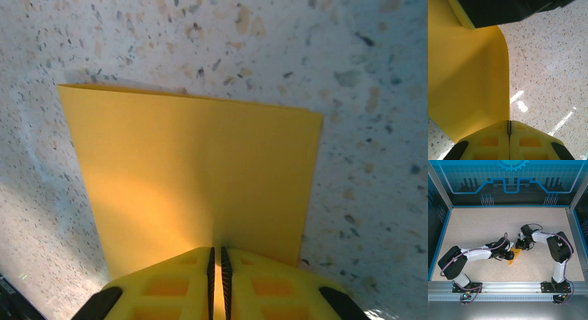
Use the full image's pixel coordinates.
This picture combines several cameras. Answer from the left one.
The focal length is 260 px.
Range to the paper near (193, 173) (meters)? roughly 0.083 m
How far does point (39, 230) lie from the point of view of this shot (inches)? roughly 7.9 in
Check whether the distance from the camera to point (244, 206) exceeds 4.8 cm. yes
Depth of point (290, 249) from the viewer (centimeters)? roughly 7.6 cm
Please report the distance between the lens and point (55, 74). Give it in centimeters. roughly 10.7 cm
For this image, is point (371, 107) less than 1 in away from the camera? no
